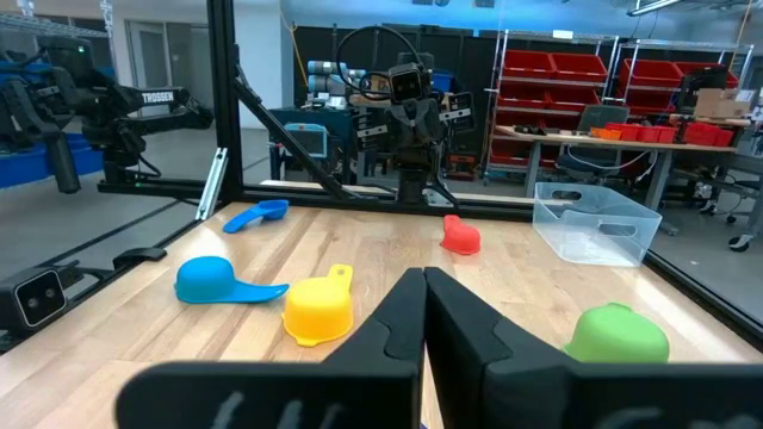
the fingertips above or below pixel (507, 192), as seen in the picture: Below.
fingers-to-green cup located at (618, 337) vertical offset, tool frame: Down 15.4 cm.
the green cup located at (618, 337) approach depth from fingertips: 17.3 cm.
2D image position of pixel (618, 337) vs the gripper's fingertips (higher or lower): Lower.
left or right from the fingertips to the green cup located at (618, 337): Right.
